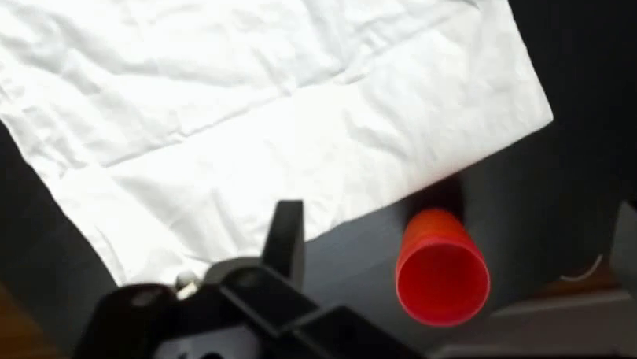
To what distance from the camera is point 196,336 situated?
0.367 feet

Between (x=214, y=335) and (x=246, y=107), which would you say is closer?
(x=214, y=335)

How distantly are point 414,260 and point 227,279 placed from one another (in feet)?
1.429

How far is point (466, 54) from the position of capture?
501 mm

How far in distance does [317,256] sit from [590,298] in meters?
0.668

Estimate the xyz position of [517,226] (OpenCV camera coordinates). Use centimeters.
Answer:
(19.3, 4.6, 55.4)

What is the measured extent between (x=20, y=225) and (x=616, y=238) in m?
0.603

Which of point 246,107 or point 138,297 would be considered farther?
point 246,107

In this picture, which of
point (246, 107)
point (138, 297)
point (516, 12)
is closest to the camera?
point (138, 297)

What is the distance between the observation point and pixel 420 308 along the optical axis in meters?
0.491

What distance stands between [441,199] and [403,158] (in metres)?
0.056

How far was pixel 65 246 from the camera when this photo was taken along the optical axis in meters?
0.616

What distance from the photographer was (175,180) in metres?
0.567

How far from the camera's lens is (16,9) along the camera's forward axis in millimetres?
533

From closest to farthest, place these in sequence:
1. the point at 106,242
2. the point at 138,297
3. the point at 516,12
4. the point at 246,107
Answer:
the point at 138,297 → the point at 516,12 → the point at 246,107 → the point at 106,242

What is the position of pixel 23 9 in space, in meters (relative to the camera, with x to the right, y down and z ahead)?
(-0.266, -0.154, 0.532)

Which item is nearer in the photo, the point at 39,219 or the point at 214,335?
the point at 214,335

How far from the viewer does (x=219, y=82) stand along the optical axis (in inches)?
20.89

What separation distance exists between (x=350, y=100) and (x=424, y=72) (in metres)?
0.071

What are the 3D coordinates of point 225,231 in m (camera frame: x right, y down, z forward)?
(-0.092, 0.051, 0.580)

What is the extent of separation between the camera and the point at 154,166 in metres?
0.564

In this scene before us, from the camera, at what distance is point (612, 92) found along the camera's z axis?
0.502m

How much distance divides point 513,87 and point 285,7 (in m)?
0.215
